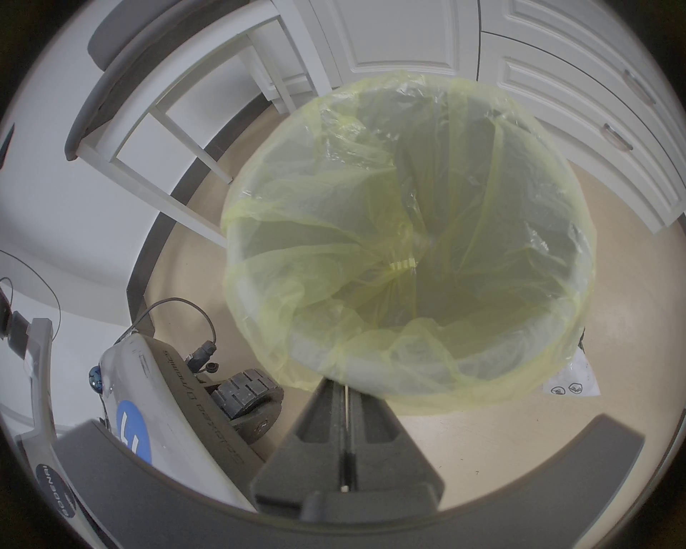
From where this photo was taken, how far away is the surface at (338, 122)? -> roughly 5.0 in
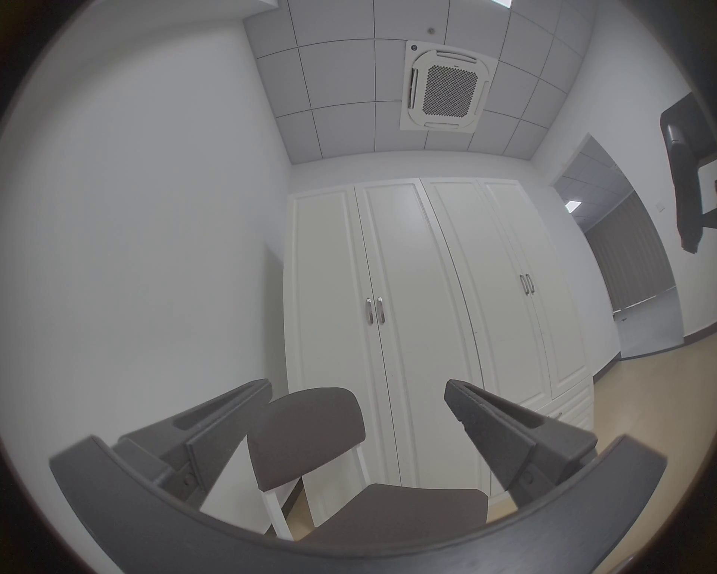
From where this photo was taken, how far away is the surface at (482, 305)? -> roughly 30.7 in
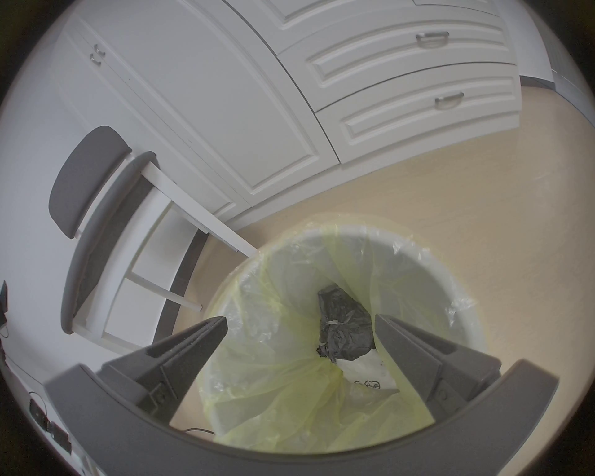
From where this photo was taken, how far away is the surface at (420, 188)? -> roughly 14.4 in
